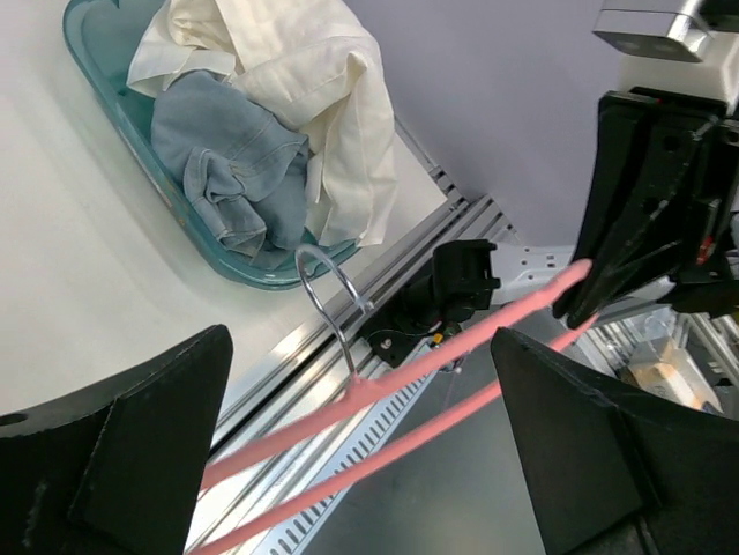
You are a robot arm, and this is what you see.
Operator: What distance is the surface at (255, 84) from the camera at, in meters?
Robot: 0.438 m
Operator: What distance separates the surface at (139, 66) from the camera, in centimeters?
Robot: 45.7 cm
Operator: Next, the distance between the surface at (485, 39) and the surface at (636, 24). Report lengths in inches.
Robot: 22.1 in
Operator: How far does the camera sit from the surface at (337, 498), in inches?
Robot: 19.1 in
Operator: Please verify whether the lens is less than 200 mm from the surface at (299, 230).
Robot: no
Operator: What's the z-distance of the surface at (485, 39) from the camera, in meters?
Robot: 0.692 m
